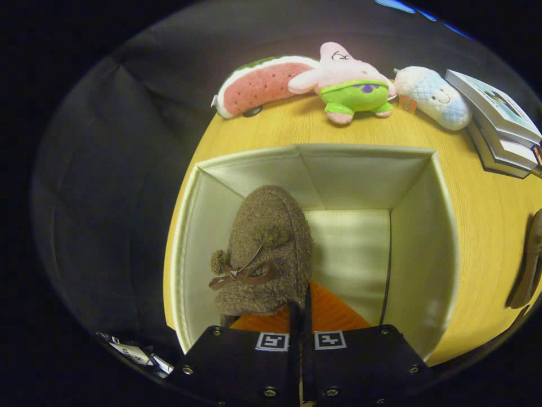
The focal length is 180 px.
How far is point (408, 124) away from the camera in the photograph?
26.0 centimetres

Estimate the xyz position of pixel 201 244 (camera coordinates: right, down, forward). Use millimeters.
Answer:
(-70, 45, 173)

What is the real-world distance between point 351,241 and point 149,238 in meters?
0.757

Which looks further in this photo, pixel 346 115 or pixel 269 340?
pixel 346 115

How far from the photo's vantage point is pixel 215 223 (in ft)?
0.629

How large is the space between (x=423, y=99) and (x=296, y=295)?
39.8cm

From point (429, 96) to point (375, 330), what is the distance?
15.49 inches

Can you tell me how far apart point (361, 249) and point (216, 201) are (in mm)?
194

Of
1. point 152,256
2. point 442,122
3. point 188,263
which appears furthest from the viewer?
point 152,256

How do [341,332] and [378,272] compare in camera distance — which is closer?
[341,332]

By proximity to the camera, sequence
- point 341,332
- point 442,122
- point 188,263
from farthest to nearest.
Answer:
point 442,122
point 188,263
point 341,332

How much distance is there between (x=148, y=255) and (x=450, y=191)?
3.135 ft

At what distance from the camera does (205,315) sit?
15.1 centimetres

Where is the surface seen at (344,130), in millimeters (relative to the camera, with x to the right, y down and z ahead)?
(134, -163, 308)

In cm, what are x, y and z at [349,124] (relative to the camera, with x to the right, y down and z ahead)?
(14.5, -18.0, 30.8)

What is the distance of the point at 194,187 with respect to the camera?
172 millimetres

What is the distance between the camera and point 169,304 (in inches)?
12.95

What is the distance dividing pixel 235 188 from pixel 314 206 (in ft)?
0.354

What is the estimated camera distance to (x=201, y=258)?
0.552 feet

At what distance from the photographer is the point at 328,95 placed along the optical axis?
265 millimetres

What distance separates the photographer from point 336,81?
0.778 feet

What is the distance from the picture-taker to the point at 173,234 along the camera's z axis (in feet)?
1.291

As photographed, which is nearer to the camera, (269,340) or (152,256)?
(269,340)
